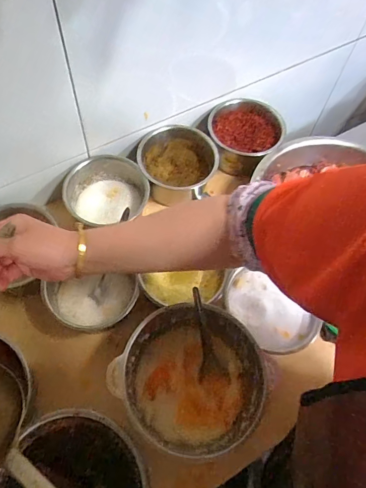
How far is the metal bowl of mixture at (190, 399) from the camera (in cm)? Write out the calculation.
Opposite edges: (190, 303), (190, 458)
Actual size ≈ 20.6 cm
Size in pixels = 458 - 303 = 155 px
Focal length ≈ 390 px
Distance = focal length * actual size / size in pixels = 390 * 20.6 / 155 = 51.8 cm
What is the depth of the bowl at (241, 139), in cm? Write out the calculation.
Opposite edges: (245, 98), (245, 179)
Actual size ≈ 15.0 cm
Size in pixels = 179 - 98 = 81 px
Distance = focal length * actual size / size in pixels = 390 * 15.0 / 81 = 72.2 cm
